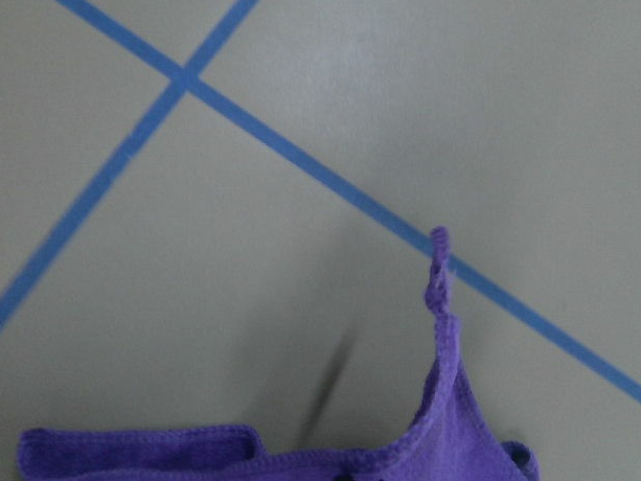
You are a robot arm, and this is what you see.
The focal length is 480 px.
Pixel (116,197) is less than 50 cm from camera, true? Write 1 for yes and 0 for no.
1
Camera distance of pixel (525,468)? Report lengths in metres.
Approximately 0.270 m
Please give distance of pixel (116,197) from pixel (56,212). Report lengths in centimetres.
Approximately 2.9 cm
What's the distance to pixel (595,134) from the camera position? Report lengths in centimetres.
Approximately 32.9 cm
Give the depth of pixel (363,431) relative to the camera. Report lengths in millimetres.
Approximately 258 mm
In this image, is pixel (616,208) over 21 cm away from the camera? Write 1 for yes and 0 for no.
1
